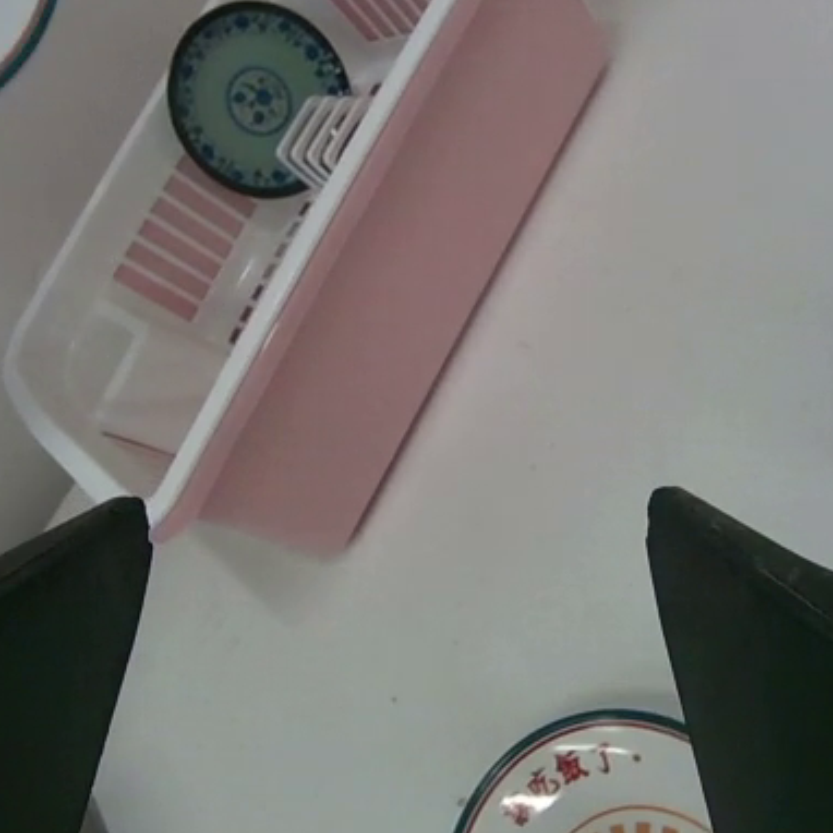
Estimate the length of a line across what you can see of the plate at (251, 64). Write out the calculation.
Actual span ≈ 14.3 cm
Edges: (213, 177), (289, 11)
Span in the image = √((289 - 213)² + (177 - 11)²) = 183 px
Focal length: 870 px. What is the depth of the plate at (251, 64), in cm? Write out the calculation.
Depth = focal length × actual span / span in the image = 870 × 14.3 / 183 = 68.0 cm
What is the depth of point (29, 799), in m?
0.103
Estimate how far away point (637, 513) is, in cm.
42.1
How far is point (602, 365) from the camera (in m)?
0.472
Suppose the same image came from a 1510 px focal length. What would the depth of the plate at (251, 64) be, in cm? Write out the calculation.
Depth = focal length × actual span / span in the image = 1510 × 14.3 / 183 = 118.0 cm
